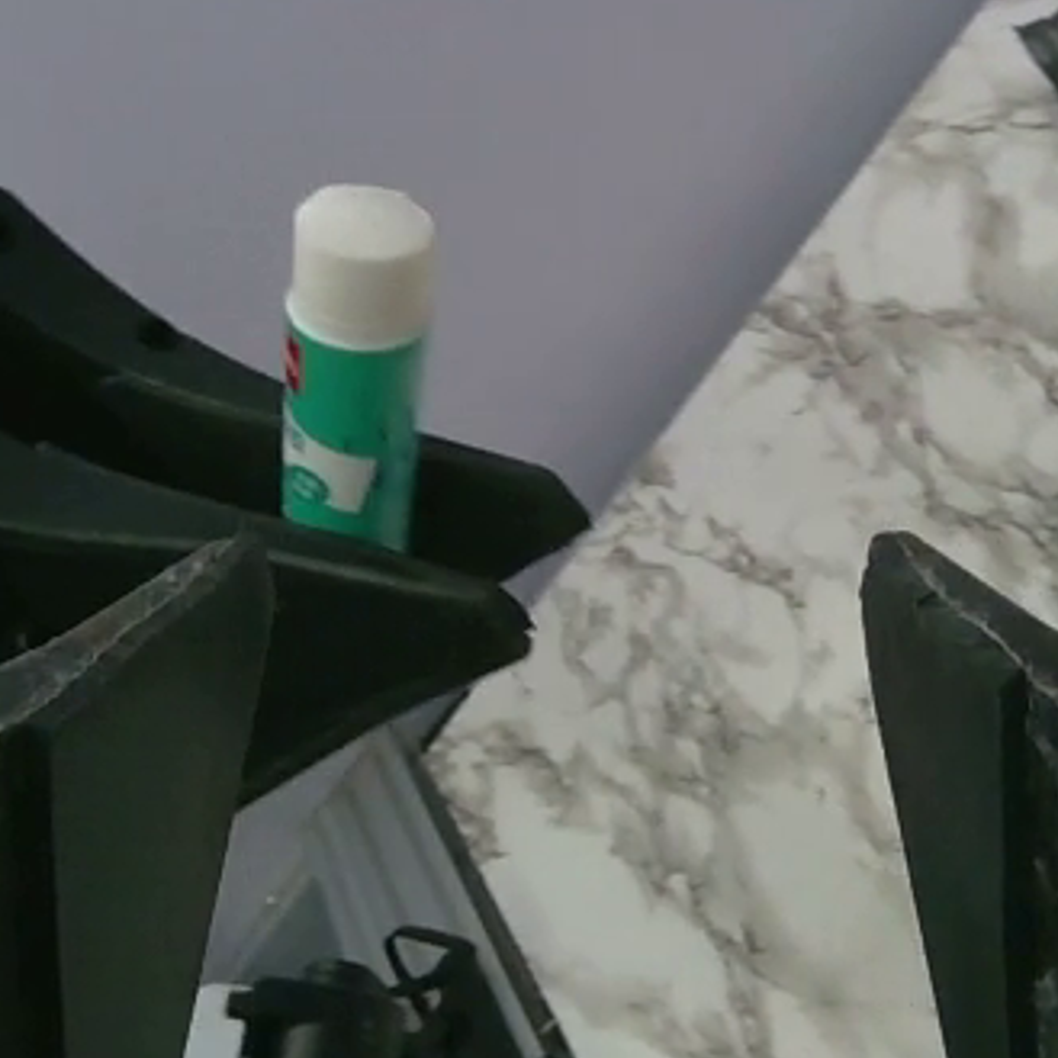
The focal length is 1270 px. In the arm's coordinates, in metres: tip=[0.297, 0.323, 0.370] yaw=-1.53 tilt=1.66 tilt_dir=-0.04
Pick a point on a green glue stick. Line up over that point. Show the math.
Green glue stick: pixel (361, 236)
Spot straight below the gripper: right of the picture
Gap right in the picture: about -0.004 m
Gap up in the picture: about 0.034 m
Picture right, in the arm's axes = (cos(yaw), sin(yaw)) = (cos(-1.53), sin(-1.53)) = (0.041, -0.999)
Picture up, in the arm's axes = (-sin(yaw), cos(yaw)) = (0.999, 0.041)
Move = gap right * picture right + gap up * picture up = -0.004 * (0.041, -0.999) + 0.034 * (0.999, 0.041) = (0.034, 0.005) m
Target = tip + move = (0.297, 0.323) + (0.034, 0.005) = (0.331, 0.328) m
Distance to move = sqrt(0.034^2 + 0.005^2) = 0.034 m
Already lined up (within 0.02 m)? 0.034 >= 0.02, so no
